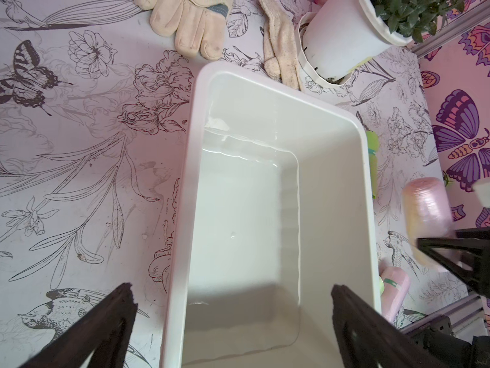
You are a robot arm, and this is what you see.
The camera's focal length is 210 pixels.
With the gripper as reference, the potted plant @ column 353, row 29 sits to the right.
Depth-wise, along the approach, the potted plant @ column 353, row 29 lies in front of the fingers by 33.8 cm.
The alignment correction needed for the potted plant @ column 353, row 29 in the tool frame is 19.3 cm right and 14.1 cm up.
